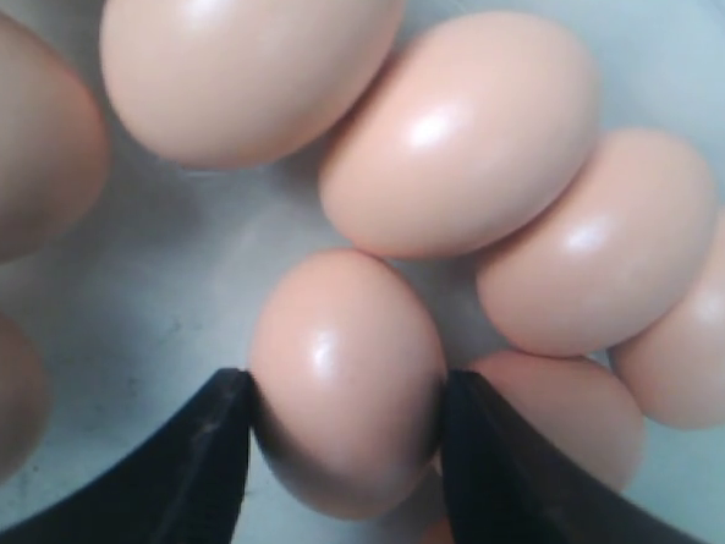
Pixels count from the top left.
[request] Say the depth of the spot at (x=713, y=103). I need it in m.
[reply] around 0.166 m
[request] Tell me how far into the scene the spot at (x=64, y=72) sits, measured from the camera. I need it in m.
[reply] around 0.082 m
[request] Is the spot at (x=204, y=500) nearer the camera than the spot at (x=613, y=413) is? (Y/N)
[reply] Y
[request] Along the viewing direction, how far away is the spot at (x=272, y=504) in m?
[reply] around 0.158 m
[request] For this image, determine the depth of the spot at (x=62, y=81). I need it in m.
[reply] around 0.081 m
